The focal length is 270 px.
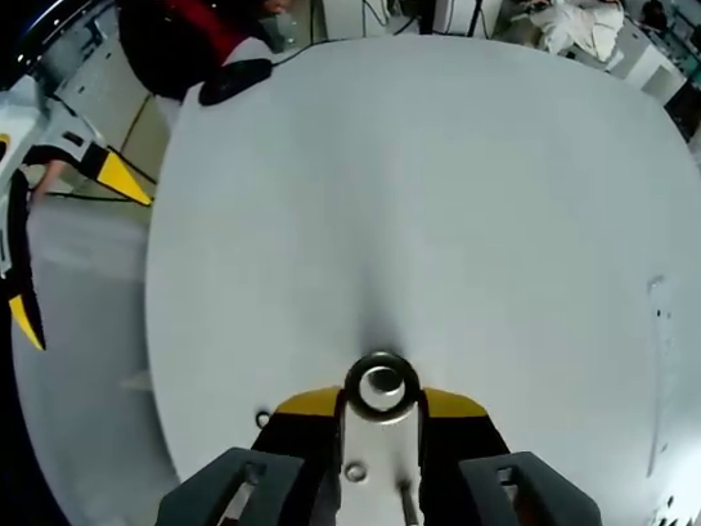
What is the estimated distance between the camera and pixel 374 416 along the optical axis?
0.115 m

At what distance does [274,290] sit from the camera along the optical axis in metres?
0.216

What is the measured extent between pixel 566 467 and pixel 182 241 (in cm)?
44.4

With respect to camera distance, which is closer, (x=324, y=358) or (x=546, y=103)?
(x=324, y=358)

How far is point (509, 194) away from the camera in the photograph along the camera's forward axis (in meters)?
0.219

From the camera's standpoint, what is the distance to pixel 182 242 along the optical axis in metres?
0.239

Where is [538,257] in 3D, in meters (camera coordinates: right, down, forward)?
(0.165, -0.006, 0.201)

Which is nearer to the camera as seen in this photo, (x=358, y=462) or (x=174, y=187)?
(x=358, y=462)

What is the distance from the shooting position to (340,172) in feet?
0.785

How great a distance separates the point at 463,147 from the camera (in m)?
0.237

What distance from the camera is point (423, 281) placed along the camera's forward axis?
0.206 metres

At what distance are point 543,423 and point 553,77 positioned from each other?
48.1 centimetres

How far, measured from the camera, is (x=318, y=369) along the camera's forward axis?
0.642ft

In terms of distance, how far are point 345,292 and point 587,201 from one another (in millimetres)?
276

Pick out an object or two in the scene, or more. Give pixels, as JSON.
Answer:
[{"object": "large washer", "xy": [381, 386]}]

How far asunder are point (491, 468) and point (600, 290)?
252 mm

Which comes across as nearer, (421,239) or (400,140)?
(421,239)

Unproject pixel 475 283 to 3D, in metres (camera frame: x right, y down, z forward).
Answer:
(0.099, 0.016, 0.201)
